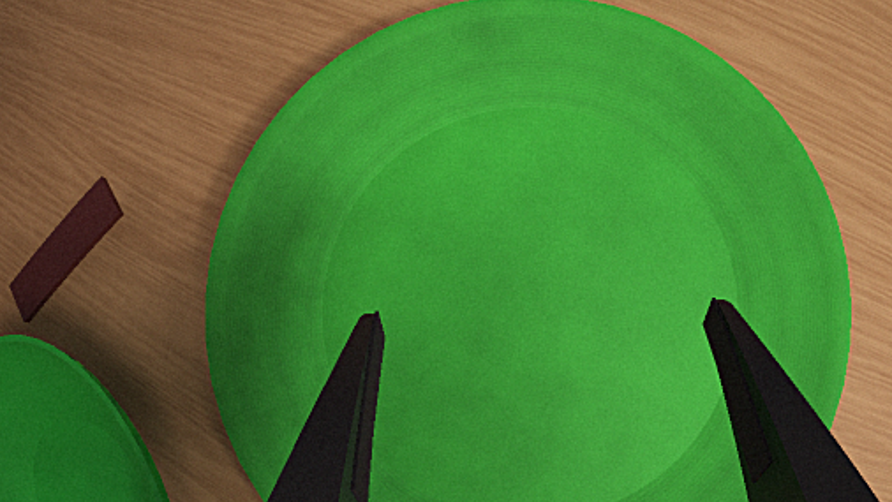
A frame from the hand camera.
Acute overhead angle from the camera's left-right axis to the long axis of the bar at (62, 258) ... 40°
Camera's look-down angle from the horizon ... 79°
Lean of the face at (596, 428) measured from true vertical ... 90°
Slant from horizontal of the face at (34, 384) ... 40°
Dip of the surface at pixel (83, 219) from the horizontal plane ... 0°
